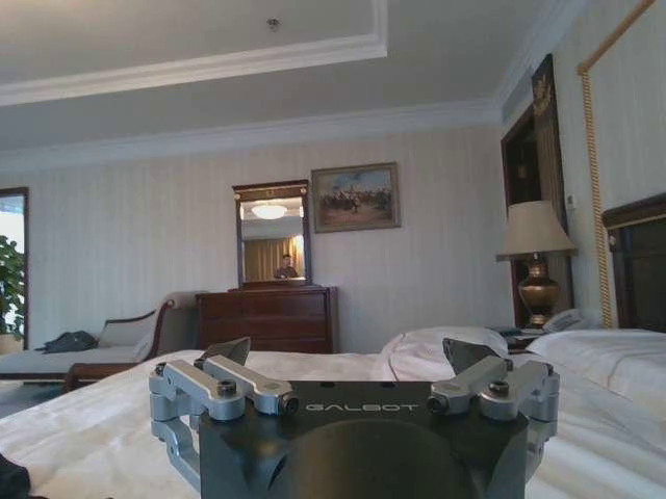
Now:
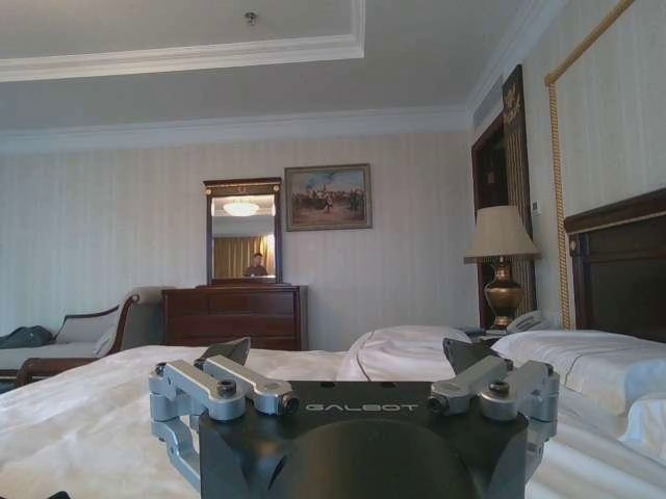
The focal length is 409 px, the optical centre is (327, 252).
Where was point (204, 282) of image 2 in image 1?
[236, 285]
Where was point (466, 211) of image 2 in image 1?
[498, 207]
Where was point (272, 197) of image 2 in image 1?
[299, 199]
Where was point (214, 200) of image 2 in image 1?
[243, 204]
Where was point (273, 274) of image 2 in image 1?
[302, 276]
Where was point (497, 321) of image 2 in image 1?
[533, 320]
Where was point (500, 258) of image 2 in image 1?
[534, 255]
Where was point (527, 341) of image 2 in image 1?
[565, 341]
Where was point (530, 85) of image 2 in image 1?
[561, 75]
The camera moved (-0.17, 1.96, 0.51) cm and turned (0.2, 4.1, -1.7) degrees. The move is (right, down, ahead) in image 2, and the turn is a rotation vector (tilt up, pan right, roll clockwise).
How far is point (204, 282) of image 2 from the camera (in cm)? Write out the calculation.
In image 1: (236, 285)
Lens distortion: small
Corrected for the turn = (236, 285) rotated by (-0.2, -4.1, 1.7) degrees = (204, 284)
Parallax in y = 284 - 282 = 2 px, too small to triangulate
Depth ≈ 371.4 cm
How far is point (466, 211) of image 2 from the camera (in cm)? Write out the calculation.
In image 1: (498, 207)
Lens distortion: small
Corrected for the turn = (498, 207) rotated by (-0.2, -4.1, 1.7) degrees = (466, 214)
Parallax in y = 214 - 211 = 3 px, too small to triangulate
Depth ≈ 357.3 cm
